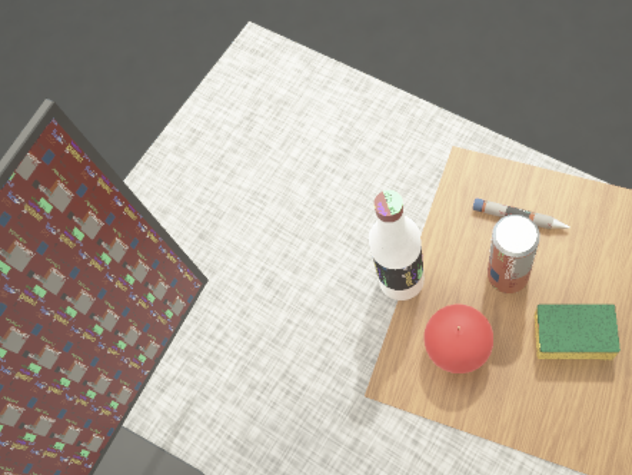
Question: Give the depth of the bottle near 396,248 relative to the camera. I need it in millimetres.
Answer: 831 mm.

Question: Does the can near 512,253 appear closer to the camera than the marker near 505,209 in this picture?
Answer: Yep.

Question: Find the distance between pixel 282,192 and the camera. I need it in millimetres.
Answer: 1068 mm.

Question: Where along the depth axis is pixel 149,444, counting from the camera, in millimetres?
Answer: 946 mm.

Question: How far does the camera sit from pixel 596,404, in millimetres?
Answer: 883 mm.

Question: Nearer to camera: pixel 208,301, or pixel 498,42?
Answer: Pixel 208,301.

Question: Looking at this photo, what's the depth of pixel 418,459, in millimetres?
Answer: 894 mm.

